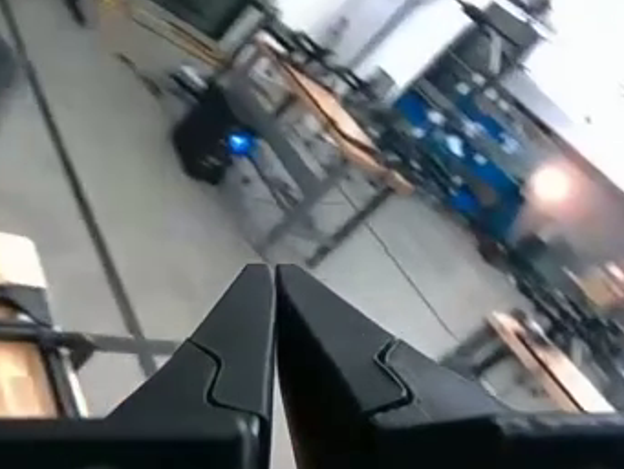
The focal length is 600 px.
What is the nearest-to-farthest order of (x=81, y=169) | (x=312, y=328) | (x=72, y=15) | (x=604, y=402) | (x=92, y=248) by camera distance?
(x=312, y=328)
(x=92, y=248)
(x=81, y=169)
(x=604, y=402)
(x=72, y=15)

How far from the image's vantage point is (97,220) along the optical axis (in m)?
2.60

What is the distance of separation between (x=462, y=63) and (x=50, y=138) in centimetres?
317.0

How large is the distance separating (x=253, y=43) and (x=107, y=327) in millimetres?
2459

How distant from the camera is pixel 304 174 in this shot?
359.3cm

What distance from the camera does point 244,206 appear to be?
3.92m

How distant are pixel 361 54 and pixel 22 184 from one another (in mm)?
2985

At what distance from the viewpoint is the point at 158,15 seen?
186.74 inches

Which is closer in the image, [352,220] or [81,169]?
[81,169]

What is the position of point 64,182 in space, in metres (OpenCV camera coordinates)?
(-1.139, -0.238, 2.613)

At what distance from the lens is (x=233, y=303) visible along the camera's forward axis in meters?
0.09

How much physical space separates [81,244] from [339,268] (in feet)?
6.93

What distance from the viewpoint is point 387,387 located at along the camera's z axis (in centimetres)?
6.7

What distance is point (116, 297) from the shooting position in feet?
7.64

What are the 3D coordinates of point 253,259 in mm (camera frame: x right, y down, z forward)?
(-355, 143, 3524)

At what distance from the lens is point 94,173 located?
2.86m

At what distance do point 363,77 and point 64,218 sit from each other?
9.411 ft

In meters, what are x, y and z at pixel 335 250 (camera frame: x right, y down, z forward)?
(0.145, 0.100, 4.093)

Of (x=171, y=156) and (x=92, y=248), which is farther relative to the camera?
(x=171, y=156)

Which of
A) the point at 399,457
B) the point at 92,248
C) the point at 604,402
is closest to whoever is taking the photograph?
the point at 399,457

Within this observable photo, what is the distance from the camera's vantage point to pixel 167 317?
8.245ft

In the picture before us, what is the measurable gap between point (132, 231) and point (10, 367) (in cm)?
215.7
